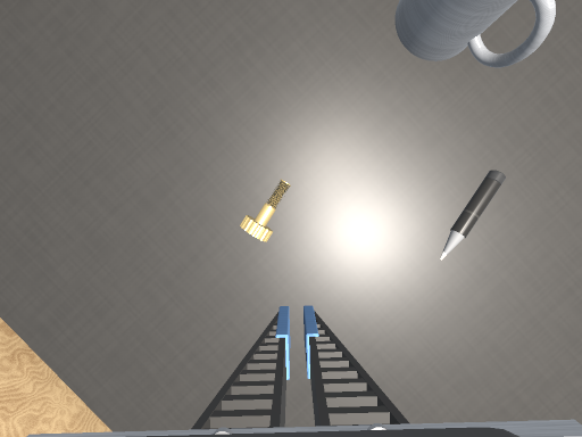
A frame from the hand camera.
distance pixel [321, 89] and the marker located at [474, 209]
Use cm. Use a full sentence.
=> In the real scene, pixel [321, 89] and the marker located at [474, 209] are separated by 17.9 cm, point to point.
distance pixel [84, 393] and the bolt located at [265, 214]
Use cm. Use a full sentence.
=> In the real scene, pixel [84, 393] and the bolt located at [265, 214] are separated by 25.3 cm, point to point.
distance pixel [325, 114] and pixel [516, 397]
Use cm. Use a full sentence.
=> In the real scene, pixel [325, 114] and pixel [516, 397] are separated by 33.1 cm, point to point.
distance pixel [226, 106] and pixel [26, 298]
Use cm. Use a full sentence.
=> In the real scene, pixel [226, 106] and pixel [26, 298] are separated by 26.9 cm, point to point.
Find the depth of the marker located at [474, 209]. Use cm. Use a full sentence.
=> In this image, the depth of the marker located at [474, 209] is roughly 27.6 cm.
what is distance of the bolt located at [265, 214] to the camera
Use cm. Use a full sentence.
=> The bolt located at [265, 214] sits 27.2 cm from the camera.
